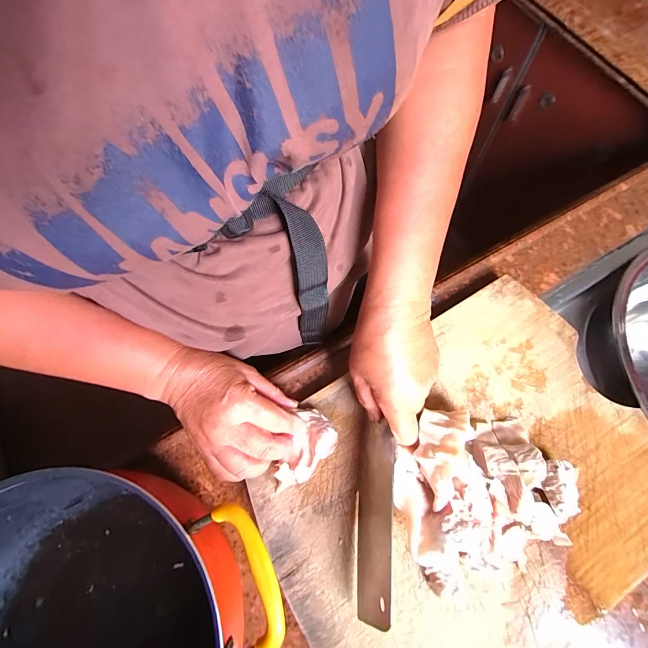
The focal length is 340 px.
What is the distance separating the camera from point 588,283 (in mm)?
417

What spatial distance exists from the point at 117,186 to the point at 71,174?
1.6 cm

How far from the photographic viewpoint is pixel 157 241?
0.167m

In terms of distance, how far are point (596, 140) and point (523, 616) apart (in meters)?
0.830

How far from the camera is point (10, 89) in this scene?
4.64 inches

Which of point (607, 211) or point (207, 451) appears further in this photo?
point (607, 211)

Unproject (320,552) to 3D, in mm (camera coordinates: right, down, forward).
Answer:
(-2, 208, 315)

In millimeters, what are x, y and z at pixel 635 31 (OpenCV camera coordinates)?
(556, -521, 572)

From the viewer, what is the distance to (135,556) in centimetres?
34.6

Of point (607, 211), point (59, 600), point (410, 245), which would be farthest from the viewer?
point (607, 211)

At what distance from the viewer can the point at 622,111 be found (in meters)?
0.616

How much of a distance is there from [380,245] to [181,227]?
14.3 centimetres

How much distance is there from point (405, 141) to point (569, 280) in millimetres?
319

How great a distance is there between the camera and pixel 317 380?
39.8cm

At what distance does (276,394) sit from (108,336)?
148mm

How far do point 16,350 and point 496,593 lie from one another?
0.436m

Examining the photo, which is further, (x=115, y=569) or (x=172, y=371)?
(x=115, y=569)

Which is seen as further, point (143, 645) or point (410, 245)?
point (143, 645)

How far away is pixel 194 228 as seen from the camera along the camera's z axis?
0.560 ft

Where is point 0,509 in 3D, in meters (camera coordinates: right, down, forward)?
(-0.278, 0.160, 0.311)

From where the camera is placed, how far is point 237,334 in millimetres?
280

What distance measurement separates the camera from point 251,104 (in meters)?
0.140

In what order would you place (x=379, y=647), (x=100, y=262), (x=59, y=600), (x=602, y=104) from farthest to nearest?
1. (x=602, y=104)
2. (x=59, y=600)
3. (x=379, y=647)
4. (x=100, y=262)
